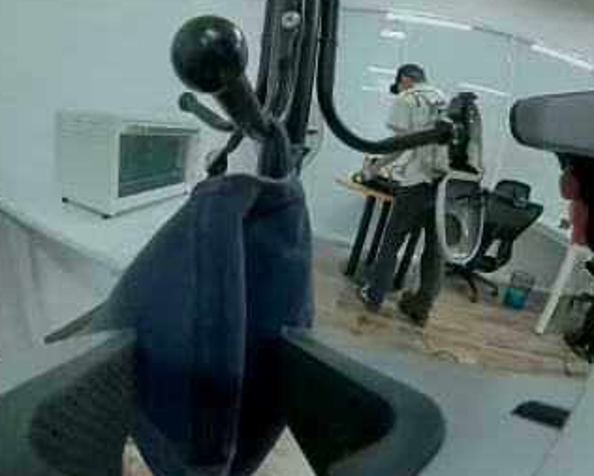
Prompt: i need the depth for the spot at (205, 78)
Reply in plain English.
Response: The distance from the camera to the spot at (205, 78) is 0.08 metres.

Prompt: What distance is the spot at (339, 226) from the camera at? Reply in plain English.
Response: From where the picture was taken, the spot at (339, 226) is about 3.20 metres away.

Prompt: Depth estimate for the spot at (12, 51), please. Reply in plain English.
Response: The spot at (12, 51) is at a depth of 0.47 metres.

Prompt: If I'm looking through this camera, how far away is the spot at (416, 219)? Reply in plain English.
Response: From where the picture was taken, the spot at (416, 219) is about 1.98 metres away.

